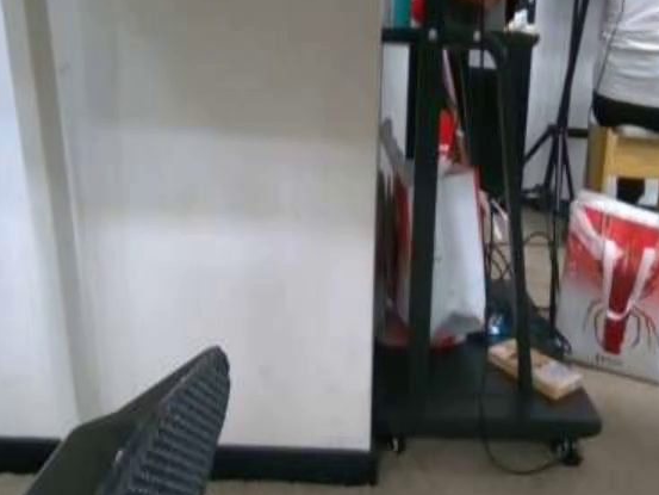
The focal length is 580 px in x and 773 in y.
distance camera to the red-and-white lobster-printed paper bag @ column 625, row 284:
1251mm
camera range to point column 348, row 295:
908mm
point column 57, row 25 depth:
870mm
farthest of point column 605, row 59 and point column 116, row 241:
point column 605, row 59
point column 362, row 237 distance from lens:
888mm
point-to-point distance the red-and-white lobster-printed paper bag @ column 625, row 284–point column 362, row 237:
732mm
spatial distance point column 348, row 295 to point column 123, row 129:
372mm
